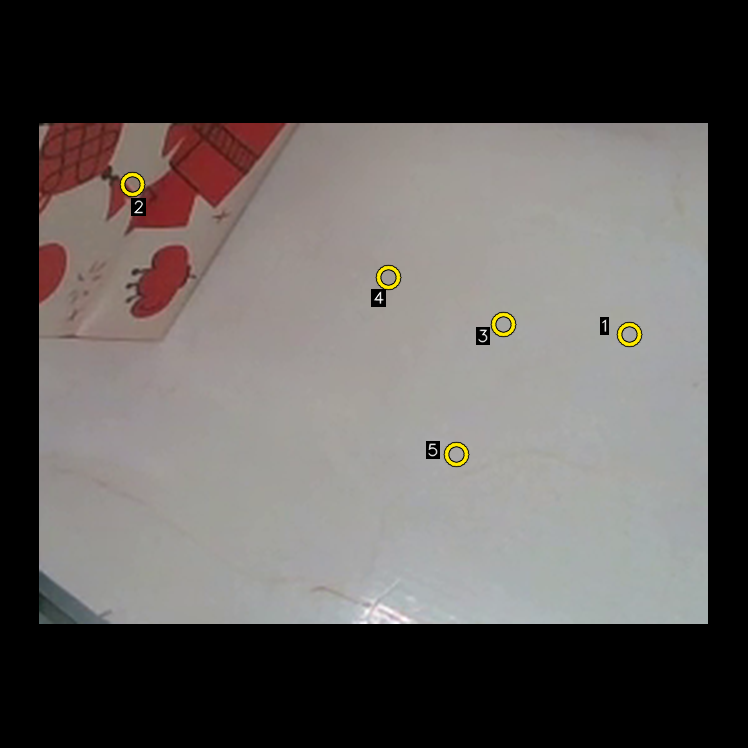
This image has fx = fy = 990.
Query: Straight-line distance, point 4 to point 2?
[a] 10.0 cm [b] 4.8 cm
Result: a
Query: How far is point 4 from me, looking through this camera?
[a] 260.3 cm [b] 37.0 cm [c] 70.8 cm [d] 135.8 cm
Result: b
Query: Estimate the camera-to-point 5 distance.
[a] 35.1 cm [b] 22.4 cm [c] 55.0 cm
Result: a
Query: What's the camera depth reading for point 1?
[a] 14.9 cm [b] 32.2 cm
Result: b
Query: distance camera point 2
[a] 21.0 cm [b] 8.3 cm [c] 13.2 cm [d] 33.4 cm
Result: d
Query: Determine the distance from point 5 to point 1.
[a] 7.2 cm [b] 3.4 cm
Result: a
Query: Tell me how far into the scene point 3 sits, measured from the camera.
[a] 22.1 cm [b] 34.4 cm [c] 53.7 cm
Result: b
